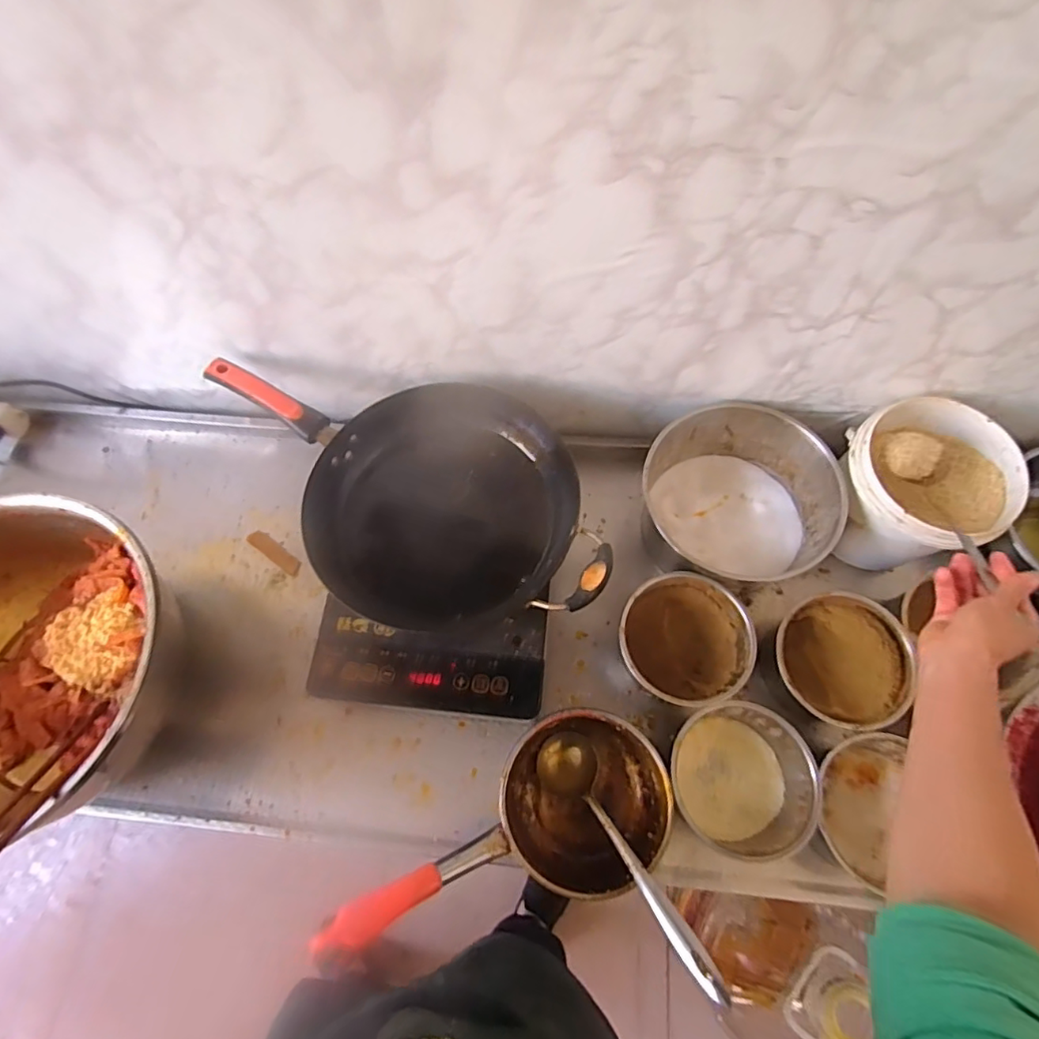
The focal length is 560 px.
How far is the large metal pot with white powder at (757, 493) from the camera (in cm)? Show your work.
Edge pixels: (641, 492), (846, 492)
Physical span: about 26.3 cm
Span in pixels = 846 - 641 = 205 px
Distance = focal length * physical span / span in pixels = 560 * 26.3 / 205 = 71.8 cm
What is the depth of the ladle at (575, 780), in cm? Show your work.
Edge pixels: (559, 733), (712, 1003)
Physical span: about 31.3 cm
Span in pixels = sqrt((712 - 559)^2 + (1003 - 733)^2) = 310 px
Distance = focal length * physical span / span in pixels = 560 * 31.3 / 310 = 56.5 cm
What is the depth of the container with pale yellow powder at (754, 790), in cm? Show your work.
Edge pixels: (744, 701), (744, 859)
Physical span: about 17.6 cm
Span in pixels = 859 - 701 = 158 px
Distance = focal length * physical span / span in pixels = 560 * 17.6 / 158 = 62.4 cm
